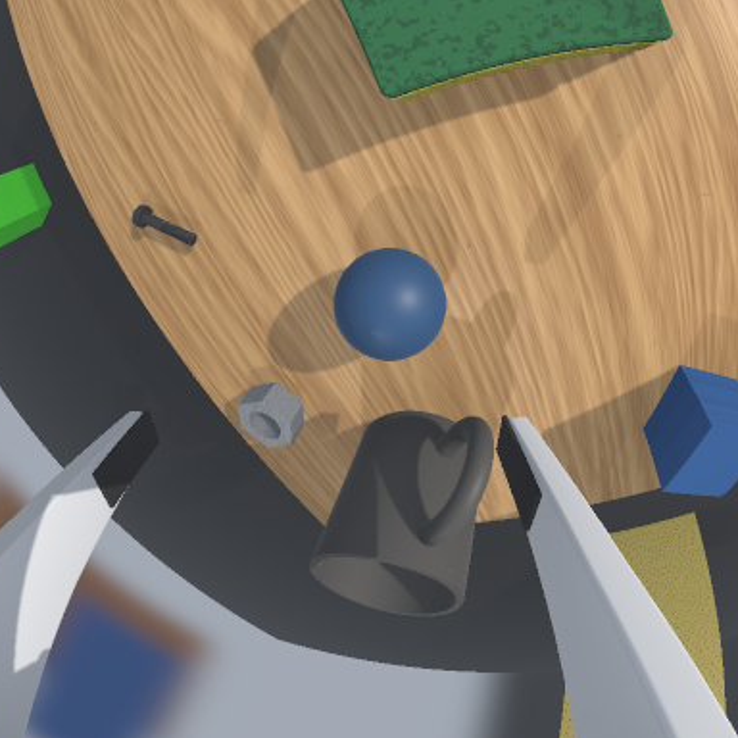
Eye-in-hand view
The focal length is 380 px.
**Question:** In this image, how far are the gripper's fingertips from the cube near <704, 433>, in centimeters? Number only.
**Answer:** 14.1

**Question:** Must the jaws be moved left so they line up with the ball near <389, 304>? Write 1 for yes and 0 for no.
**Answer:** 0

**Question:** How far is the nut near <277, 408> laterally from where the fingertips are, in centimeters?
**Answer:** left by 3.5

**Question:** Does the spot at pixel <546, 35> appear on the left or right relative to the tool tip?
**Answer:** right

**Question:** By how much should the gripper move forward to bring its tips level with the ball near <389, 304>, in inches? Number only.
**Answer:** 0.8

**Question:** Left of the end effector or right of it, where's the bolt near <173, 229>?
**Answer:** left

